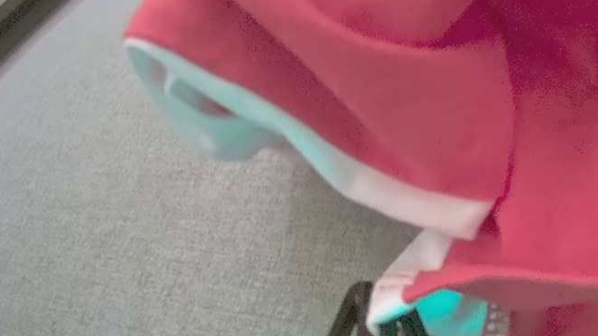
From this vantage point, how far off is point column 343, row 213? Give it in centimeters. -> 13.3 centimeters from the camera.
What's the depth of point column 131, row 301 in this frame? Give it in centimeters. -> Roughly 15.8 centimeters from the viewpoint.
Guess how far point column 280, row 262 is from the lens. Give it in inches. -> 5.3 inches from the camera.
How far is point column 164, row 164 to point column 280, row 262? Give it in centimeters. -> Looks like 8.3 centimeters.
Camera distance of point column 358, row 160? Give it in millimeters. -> Estimated at 93 millimeters.
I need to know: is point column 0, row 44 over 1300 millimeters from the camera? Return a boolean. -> True
